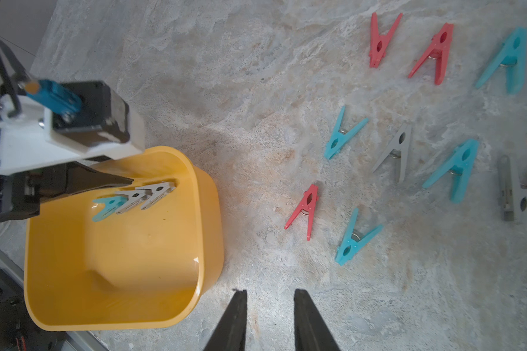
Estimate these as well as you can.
**Quick one, camera's view: which side of the grey clothespin located at x=396, y=150 is closer to the gripper, right or left?
A: right
B: left**
B: left

**Which border of the frame, right or left, lies nearest the grey clothespin located at x=396, y=150?
A: left
B: right**
B: right

**If one arm comes in from the left edge of the photo and another from the right, which arm is nearer to the red peg located at x=437, y=50, right or left?
A: right
B: left**
A: right

**Reading the image from its top edge downward, does the grey clothespin located at x=396, y=150 come after the red peg located at x=437, y=50?
A: no
B: yes**
B: yes

